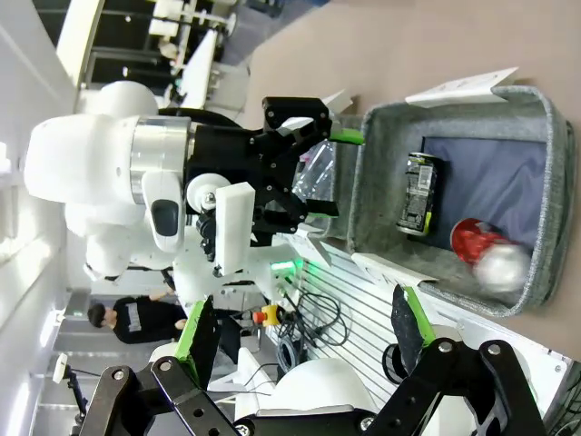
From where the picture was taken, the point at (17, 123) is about 2408 millimeters away.
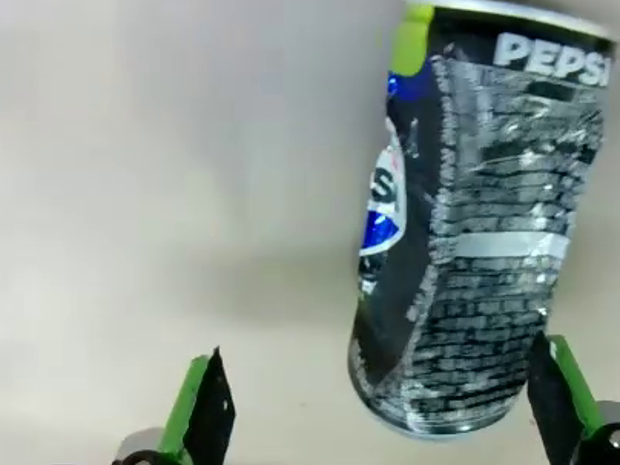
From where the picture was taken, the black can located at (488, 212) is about 119 millimeters away.
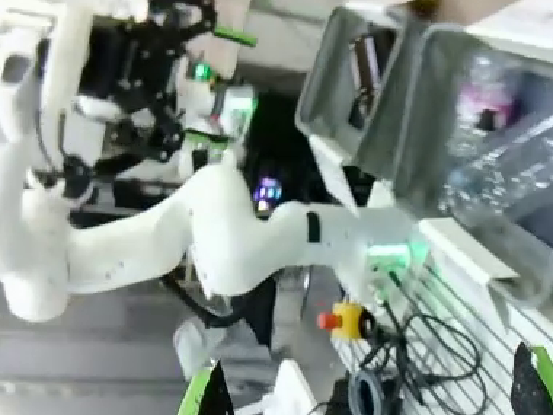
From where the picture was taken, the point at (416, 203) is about 616 millimeters away.
